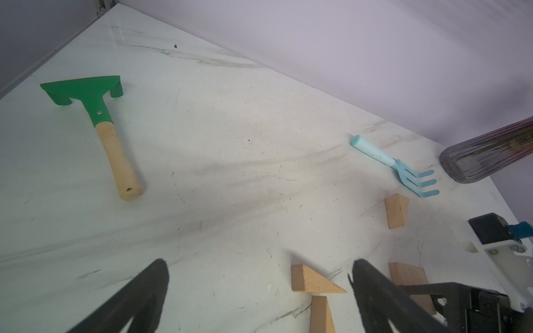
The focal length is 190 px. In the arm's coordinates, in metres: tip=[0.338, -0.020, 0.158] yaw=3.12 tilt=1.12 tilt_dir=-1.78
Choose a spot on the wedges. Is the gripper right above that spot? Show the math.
Wedges: at (313, 281)
Going straight down, the gripper lands at: (216, 288)
Gap right in the image ≈ 0.105 m
Gap up in the image ≈ 0.006 m
Image right, in the arm's axes = (cos(yaw), sin(yaw)) = (cos(3.12), sin(3.12)) = (-1.000, 0.022)
Image up, in the arm's axes = (-sin(yaw), cos(yaw)) = (-0.022, -1.000)
Move = gap right × image right + gap up × image up = 0.105 × (-1.000, 0.022) + 0.006 × (-0.022, -1.000) = (-0.105, -0.004) m
Target = tip + move = (0.338, -0.020) + (-0.105, -0.004) = (0.233, -0.024) m
Distance to move = √((-0.105)² + (-0.004)²) = 0.105 m
Lined up (within 0.02 m)? 0.105 ≥ 0.02, so no
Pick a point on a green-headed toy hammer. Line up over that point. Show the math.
Green-headed toy hammer: at (95, 115)
Going straight down, the gripper lands at: (216, 288)
Gap right in the image ≈ -0.163 m
Gap up in the image ≈ 0.153 m
Image right, in the arm's axes = (cos(yaw), sin(yaw)) = (cos(3.12), sin(3.12)) = (-1.000, 0.022)
Image up, in the arm's axes = (-sin(yaw), cos(yaw)) = (-0.022, -1.000)
Move = gap right × image right + gap up × image up = -0.163 × (-1.000, 0.022) + 0.153 × (-0.022, -1.000) = (0.160, -0.157) m
Target = tip + move = (0.338, -0.020) + (0.160, -0.157) = (0.498, -0.177) m
Distance to move = √(0.160² + (-0.157)²) = 0.224 m
Already lined up (within 0.02 m)? 0.224 ≥ 0.02, so no
